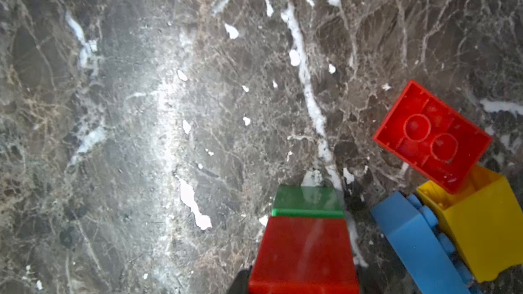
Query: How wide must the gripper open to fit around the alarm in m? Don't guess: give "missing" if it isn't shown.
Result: missing
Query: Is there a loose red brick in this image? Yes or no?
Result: yes
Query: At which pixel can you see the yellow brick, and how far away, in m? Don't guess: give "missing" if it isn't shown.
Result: <483, 234>, 0.130 m
